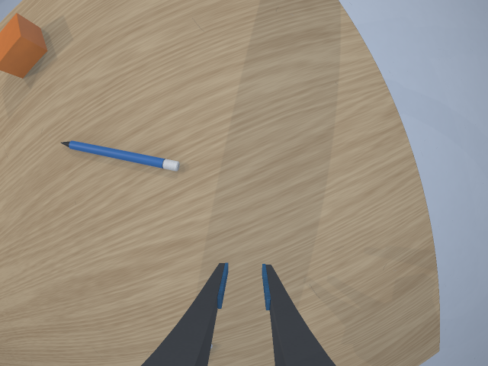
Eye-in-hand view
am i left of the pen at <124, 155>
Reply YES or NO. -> NO
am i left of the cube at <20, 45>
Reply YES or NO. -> NO
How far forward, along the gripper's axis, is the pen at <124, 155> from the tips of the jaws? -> roughly 8.6 cm
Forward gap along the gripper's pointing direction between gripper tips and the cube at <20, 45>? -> roughly 5.4 cm
